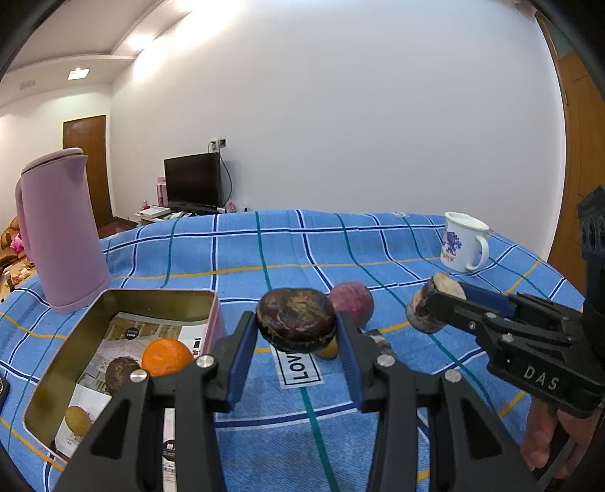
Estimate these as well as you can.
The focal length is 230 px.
Q: What depth would a depth sensor at the camera report for point column 230, row 148? Measure in feet.
A: 5.3
Q: Tell me how far into the scene point column 127, row 206 sits, measured from the camera. Measure in feet.
A: 9.2
Q: What's the front-to-back distance from point column 309, row 402 to point column 232, row 139, relative to the camera? Measure in feet.
A: 4.7
Q: What's the distance to point column 396, row 136 from the camera position? Measure in feet.
A: 3.6
